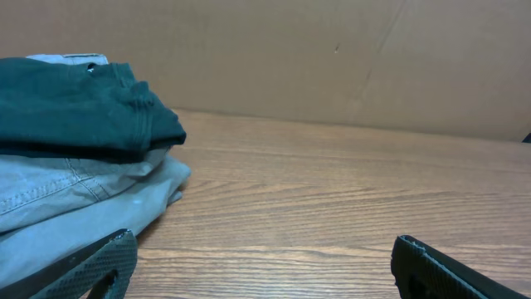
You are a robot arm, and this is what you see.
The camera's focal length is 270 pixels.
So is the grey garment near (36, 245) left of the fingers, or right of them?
The answer is left.
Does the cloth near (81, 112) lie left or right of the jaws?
Left, judging by the image.
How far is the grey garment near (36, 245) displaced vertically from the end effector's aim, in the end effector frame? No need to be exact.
Moving 0.08 meters down aligns it.
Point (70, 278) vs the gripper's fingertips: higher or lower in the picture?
Point (70, 278) is lower in the picture.
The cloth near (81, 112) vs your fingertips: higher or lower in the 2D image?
In the 2D image, the cloth near (81, 112) appears higher than the fingertips.
